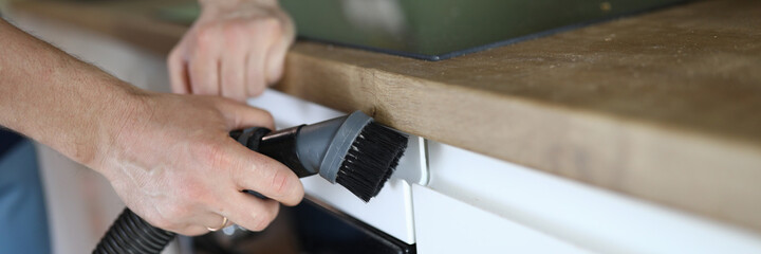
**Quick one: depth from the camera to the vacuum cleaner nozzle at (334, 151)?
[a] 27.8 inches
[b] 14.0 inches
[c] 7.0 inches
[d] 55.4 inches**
[a]

